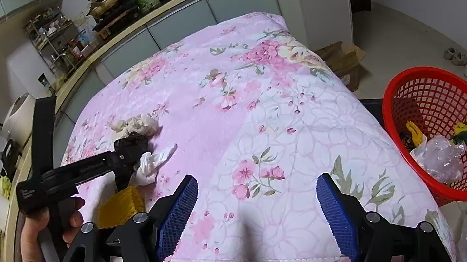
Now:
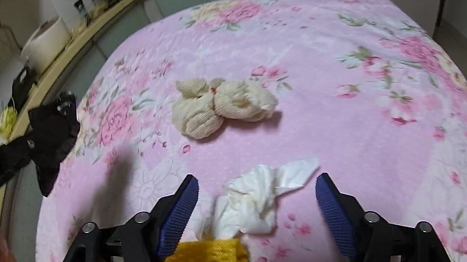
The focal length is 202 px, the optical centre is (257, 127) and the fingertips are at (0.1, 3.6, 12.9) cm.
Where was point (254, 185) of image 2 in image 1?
[142, 163]
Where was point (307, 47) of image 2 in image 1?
[183, 83]
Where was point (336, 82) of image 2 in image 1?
[193, 99]
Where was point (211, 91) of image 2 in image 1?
[126, 125]
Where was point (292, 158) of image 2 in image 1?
[163, 148]
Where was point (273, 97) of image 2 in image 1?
[153, 119]
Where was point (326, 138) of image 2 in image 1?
[181, 133]
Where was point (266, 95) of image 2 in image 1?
[148, 118]
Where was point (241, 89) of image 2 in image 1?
[136, 118]
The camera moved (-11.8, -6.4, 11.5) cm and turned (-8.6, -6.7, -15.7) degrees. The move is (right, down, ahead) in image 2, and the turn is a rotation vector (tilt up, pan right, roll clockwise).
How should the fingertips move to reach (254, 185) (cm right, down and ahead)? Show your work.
In image 1: (142, 163)
Lens distortion: too large to triangulate
Depth ≈ 11.9 cm
Right of the camera = (x - centre x) · depth / focal length = (254 - 257) · 11.9 / 202 = -0.2 cm
Down from the camera = (y - centre y) · depth / focal length = (185 - 127) · 11.9 / 202 = 3.4 cm
Offset = (right, down, depth) - fingertips = (-0.2, 3.4, 11.9) - (0.1, 3.6, 12.9) = (-0.3, -0.2, -1.0) cm
Between the fingers? yes
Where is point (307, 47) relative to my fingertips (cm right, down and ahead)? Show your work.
In image 1: (183, 83)
Lens distortion: too large to triangulate
Depth ≈ 21.7 cm
Right of the camera ≈ 5.9 cm
Down from the camera ≈ -9.3 cm
Offset = (right, down, depth) - fingertips = (5.9, -9.3, 21.7) - (0.1, 3.6, 12.9) = (5.8, -12.9, 8.8) cm
Between the fingers? no
